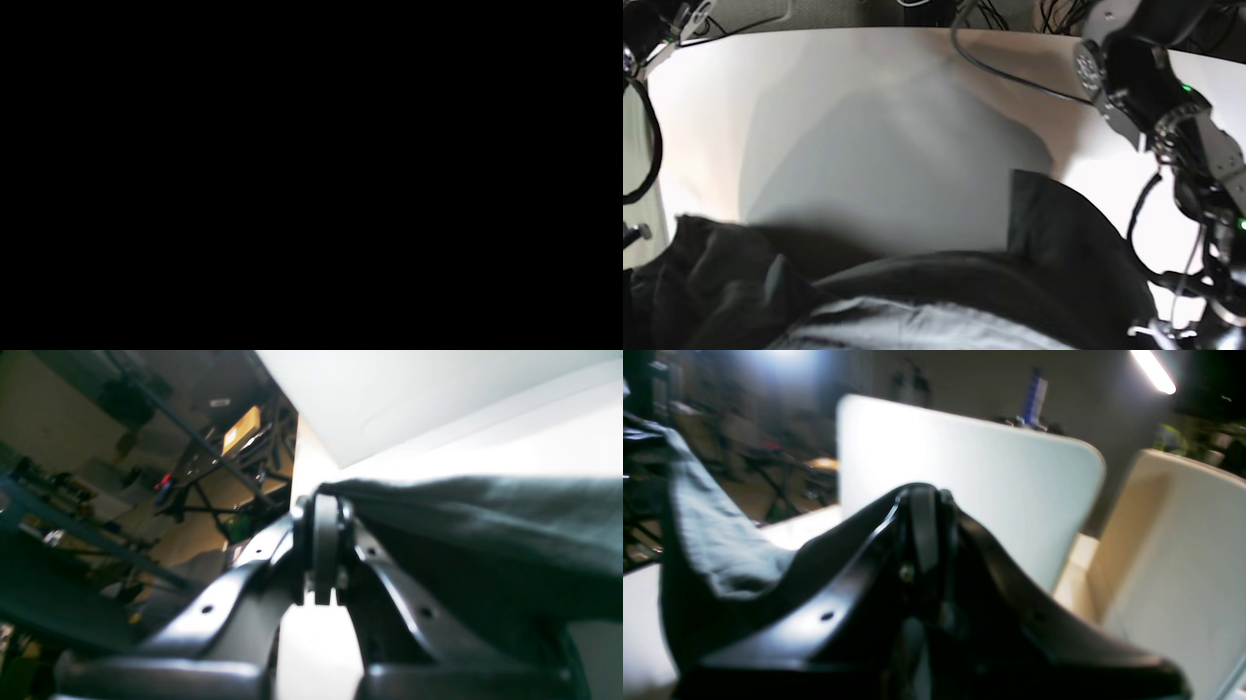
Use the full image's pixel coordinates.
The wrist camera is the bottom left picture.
Checking point (39, 411) against the white table at (480, 454), the farther from the camera turns out to be point (39, 411).
In this image, the depth of point (127, 427) is roughly 11.7 feet.
The 3D distance between the white table at (480, 454) and point (60, 391) comes to 14.9 feet.
Point (495, 366) has a depth from the camera of 1.7 feet.
As the crow flies, point (127, 427) to point (202, 587) is 13.2 feet.
Checking point (60, 391) against point (202, 587), the farther from the camera turns out to be point (60, 391).
In camera coordinates, point (607, 417) has a depth of 1.4 feet.
